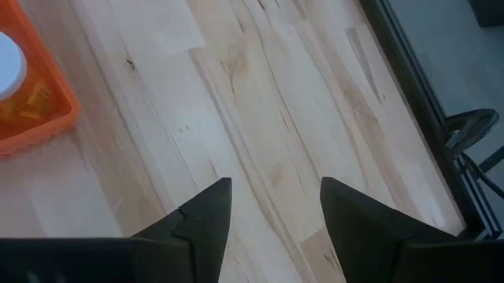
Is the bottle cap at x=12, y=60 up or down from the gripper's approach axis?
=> Up.
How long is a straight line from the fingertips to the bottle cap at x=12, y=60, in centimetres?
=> Approx. 15.5 cm.
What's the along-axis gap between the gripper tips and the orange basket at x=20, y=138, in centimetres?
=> Approx. 3.6 cm.
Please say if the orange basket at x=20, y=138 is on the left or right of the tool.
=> Left.
